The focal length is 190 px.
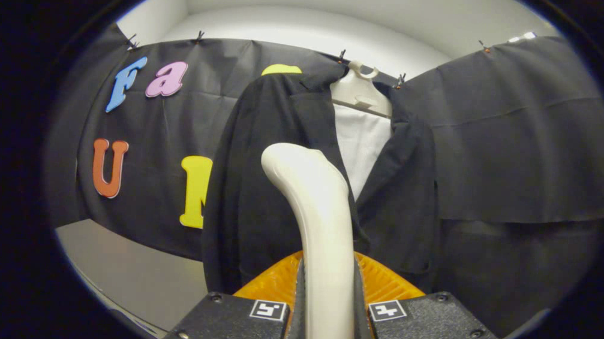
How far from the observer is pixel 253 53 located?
71.7 centimetres

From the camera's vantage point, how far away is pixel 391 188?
10.80 inches

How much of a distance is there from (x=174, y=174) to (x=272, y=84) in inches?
23.19

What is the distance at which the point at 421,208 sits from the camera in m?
0.279

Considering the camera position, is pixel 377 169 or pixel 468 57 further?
pixel 468 57

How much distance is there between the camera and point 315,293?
0.287ft

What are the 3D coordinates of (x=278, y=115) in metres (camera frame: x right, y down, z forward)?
(-0.035, -0.084, 0.257)

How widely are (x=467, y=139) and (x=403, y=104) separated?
36.8 cm

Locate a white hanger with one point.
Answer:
(361, 91)

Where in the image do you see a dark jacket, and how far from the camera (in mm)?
(256, 196), 229 mm

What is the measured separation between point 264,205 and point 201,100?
2.214ft

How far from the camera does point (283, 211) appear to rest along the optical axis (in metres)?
0.227

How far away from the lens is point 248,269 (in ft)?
0.691

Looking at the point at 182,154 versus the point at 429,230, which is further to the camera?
the point at 182,154

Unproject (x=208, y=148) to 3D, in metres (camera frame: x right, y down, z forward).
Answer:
(-0.354, -0.089, 0.660)

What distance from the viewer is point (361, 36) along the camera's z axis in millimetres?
917

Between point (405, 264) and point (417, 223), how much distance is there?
0.280 feet

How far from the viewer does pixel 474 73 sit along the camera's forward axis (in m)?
0.400

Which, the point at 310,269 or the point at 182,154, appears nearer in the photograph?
the point at 310,269

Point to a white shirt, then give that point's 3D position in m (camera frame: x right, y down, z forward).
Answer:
(361, 148), at (0.090, -0.038, 0.285)

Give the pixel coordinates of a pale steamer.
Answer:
(319, 244)
